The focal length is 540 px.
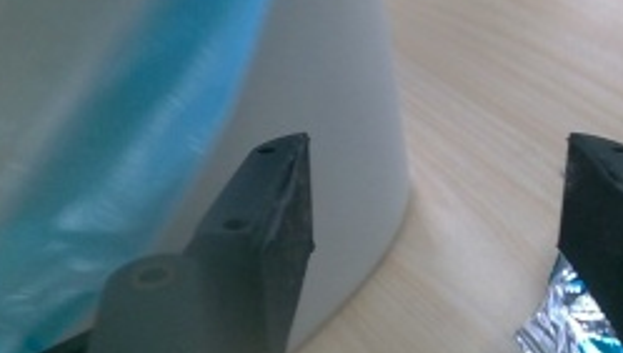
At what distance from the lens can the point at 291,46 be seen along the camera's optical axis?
5.89 inches

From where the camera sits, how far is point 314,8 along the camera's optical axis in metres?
0.15

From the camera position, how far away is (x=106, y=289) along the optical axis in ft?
0.23

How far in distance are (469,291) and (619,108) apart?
0.13 meters

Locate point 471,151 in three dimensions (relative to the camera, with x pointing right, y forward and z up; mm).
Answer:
(82, 269, 13)

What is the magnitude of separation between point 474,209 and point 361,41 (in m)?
0.12

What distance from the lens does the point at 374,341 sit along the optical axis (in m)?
0.23

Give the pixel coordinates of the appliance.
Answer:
(113, 53)

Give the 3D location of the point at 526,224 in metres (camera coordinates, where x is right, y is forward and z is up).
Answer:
(0.097, 0.236, -0.022)

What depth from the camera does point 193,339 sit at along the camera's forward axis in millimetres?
59

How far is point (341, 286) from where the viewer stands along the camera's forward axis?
22.8 centimetres

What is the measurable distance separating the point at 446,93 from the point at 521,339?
0.15 meters

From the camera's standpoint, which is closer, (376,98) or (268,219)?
(268,219)

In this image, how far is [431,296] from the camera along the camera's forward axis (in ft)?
0.75

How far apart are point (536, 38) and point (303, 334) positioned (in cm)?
21.4

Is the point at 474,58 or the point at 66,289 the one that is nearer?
the point at 66,289

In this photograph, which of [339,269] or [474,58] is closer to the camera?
[339,269]

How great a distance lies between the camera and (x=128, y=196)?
10.1 cm
